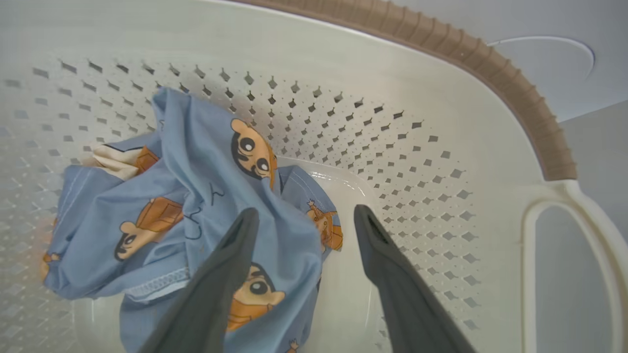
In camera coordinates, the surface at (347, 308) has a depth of 0.212 meters.
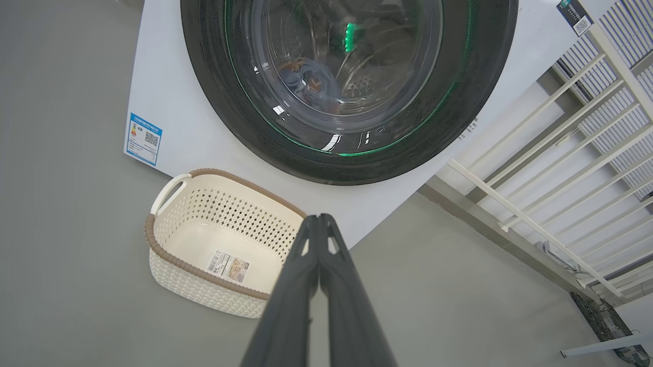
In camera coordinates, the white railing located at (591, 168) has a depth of 1.391 meters.
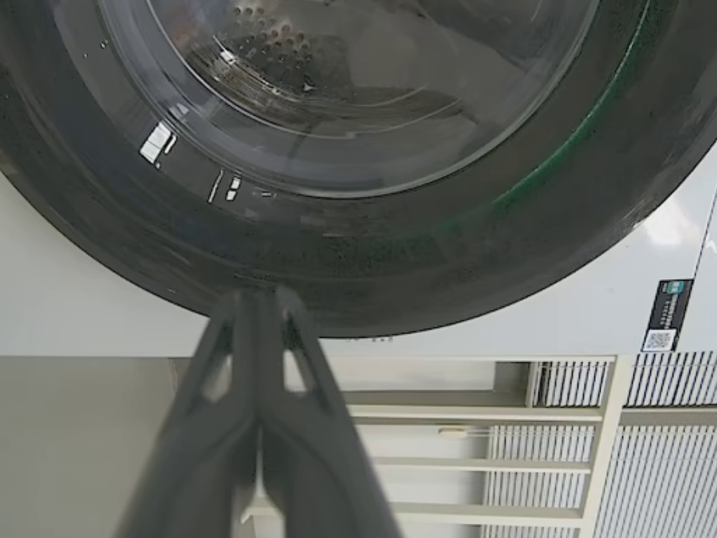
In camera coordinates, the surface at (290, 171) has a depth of 0.455 meters.
